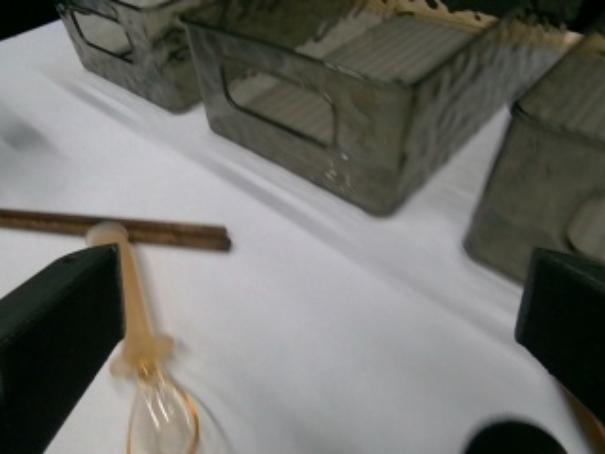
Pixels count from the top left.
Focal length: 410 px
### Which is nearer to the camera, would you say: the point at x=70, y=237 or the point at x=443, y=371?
the point at x=443, y=371

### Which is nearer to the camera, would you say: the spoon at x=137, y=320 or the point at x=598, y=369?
the point at x=598, y=369

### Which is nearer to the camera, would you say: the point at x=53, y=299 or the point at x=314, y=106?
the point at x=53, y=299

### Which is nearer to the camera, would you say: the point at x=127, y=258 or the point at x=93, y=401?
the point at x=93, y=401

